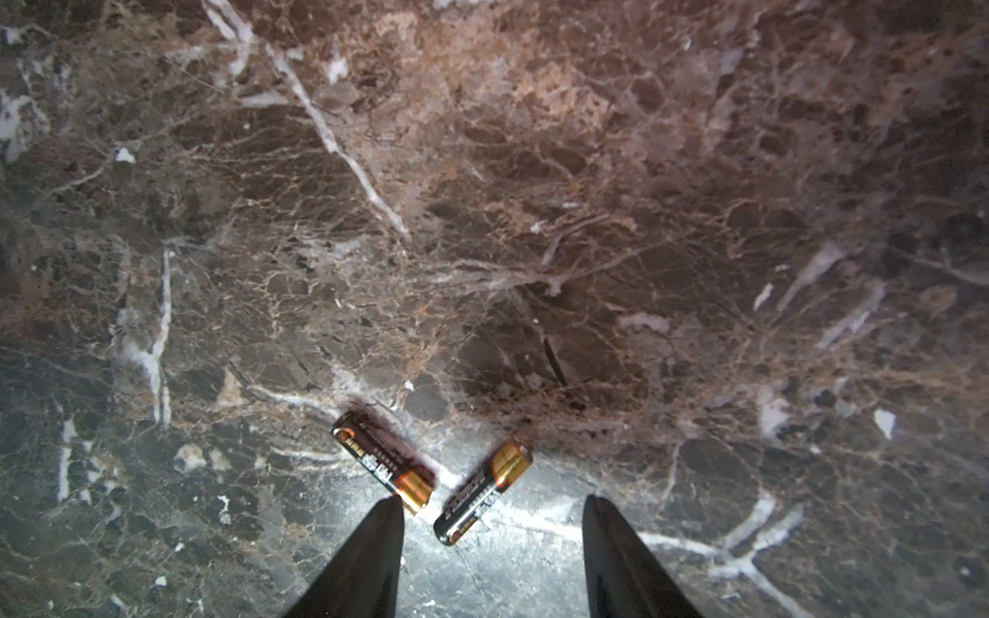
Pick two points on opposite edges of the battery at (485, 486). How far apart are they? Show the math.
Real size ~ 4.5 cm
Opposite edges: (437, 538), (525, 444)
Apparent size = sqrt((525 - 437)**2 + (538 - 444)**2) = 129 px
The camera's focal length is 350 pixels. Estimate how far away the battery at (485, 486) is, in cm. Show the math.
Depth = focal length * real size / apparent size = 350 * 4.5 / 129 = 12.2 cm
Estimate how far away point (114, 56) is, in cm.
14.2
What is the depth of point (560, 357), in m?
0.12
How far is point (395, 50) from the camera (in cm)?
12.2
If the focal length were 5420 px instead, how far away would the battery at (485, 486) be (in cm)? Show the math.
Depth = focal length * real size / apparent size = 5420 * 4.5 / 129 = 189.1 cm
